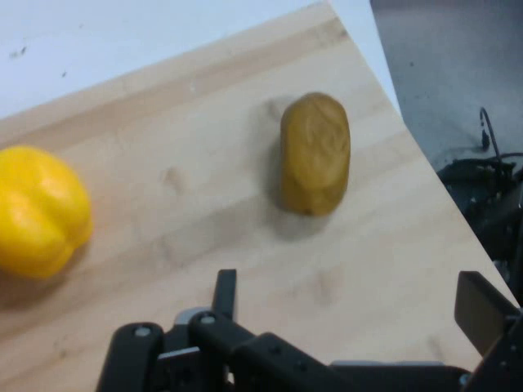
Operator: Actual length of the brown potato, please. Give it in cm.
Robot: 8.9 centimeters
Operator: Edge to edge, how wide is the brown potato? Give it in cm.
Robot: 4.6 centimeters
Operator: How far is it from the brown potato at x=315, y=153 over to the wooden cutting board at x=196, y=203? Give it in cm.
Robot: 10.1 centimeters
Operator: Which is more close to camera, the wooden cutting board or the yellow bell pepper?
Robot: The yellow bell pepper
Operator: please estimate depth for the brown potato
Give it in cm.
Robot: 32.7 centimeters
